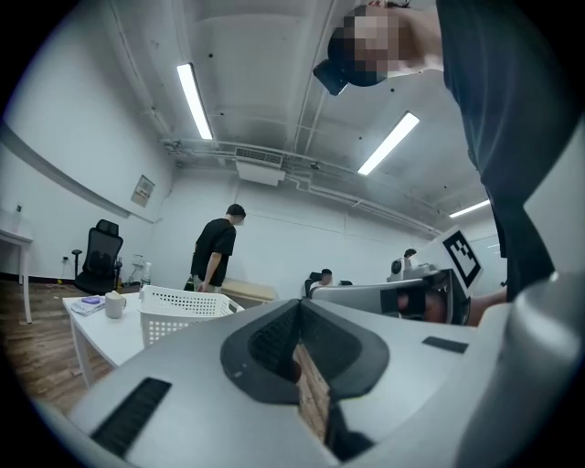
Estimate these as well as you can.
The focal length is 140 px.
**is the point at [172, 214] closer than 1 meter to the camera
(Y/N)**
N

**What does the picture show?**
A fisheye view from a gripper with dark jaws in a white-walled room, with a white basket on a table, a black office chair and several people.

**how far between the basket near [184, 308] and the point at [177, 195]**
about 3.38 meters

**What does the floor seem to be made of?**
Wood or wood-look planks

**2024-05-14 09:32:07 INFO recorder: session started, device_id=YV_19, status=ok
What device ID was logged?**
YV_19

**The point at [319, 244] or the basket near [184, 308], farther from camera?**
the point at [319, 244]

